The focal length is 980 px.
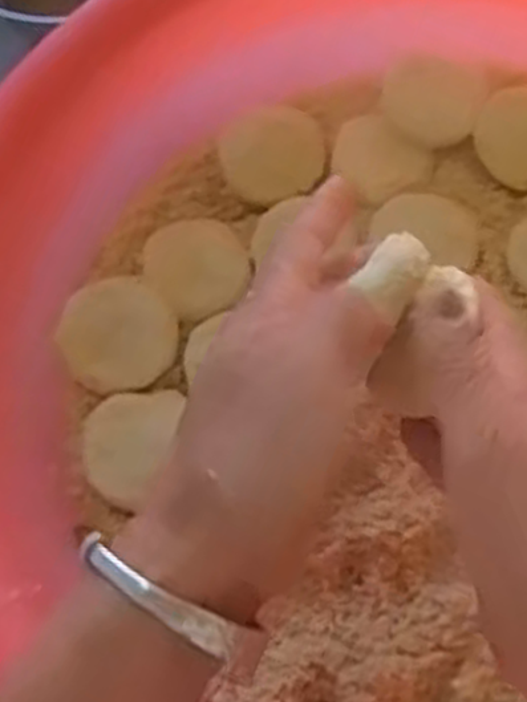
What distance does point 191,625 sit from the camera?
308mm

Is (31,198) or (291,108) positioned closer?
(31,198)

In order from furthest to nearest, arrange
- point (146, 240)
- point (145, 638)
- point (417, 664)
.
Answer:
point (146, 240), point (417, 664), point (145, 638)

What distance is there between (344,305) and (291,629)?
19.6cm

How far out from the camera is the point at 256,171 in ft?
1.751

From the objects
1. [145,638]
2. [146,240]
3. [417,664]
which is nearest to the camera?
[145,638]

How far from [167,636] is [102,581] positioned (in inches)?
1.02

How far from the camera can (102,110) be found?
479 millimetres

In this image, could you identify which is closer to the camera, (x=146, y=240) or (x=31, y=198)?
(x=31, y=198)

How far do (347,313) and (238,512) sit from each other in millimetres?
71

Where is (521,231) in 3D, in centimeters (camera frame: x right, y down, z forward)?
(13.4, -6.2, 50.2)

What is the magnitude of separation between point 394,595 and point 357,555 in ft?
0.078

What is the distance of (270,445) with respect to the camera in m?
0.307

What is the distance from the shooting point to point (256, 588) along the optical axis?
333 mm

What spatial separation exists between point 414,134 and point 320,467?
0.905ft

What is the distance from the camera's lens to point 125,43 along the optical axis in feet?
1.543

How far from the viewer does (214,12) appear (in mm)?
493

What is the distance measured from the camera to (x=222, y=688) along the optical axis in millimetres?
452

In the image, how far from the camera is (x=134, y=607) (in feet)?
1.008

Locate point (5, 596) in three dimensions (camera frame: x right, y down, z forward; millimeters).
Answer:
(-94, 89, 399)

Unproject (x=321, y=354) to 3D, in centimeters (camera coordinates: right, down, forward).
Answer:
(1.9, 0.1, 31.8)

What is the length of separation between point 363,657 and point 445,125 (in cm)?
27.8
